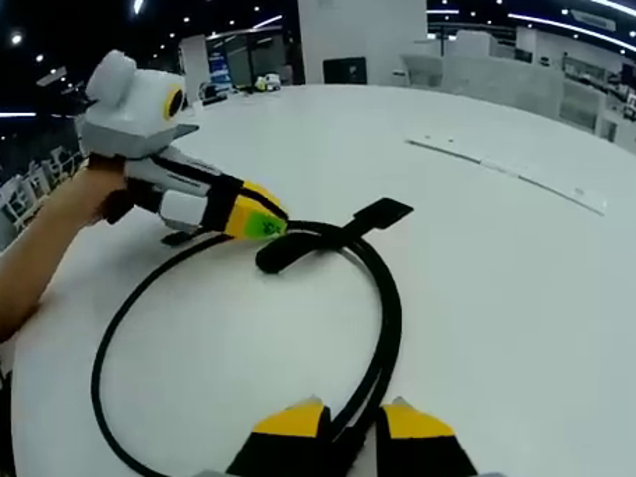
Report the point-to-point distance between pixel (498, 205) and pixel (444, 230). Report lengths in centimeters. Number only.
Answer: 7.9
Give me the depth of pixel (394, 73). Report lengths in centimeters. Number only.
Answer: 237.2
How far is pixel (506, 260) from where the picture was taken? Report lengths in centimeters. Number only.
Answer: 17.9
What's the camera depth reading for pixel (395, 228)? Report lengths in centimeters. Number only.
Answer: 22.6
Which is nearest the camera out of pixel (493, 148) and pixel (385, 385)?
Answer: pixel (385, 385)
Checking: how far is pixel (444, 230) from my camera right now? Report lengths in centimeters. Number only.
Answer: 21.7
